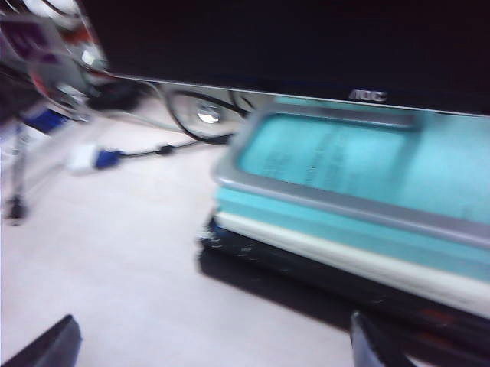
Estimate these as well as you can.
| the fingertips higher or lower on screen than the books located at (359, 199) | Lower. |
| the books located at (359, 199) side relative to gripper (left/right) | Right. |
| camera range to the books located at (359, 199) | 30.6 cm. |
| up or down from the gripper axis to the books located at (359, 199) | Down. |
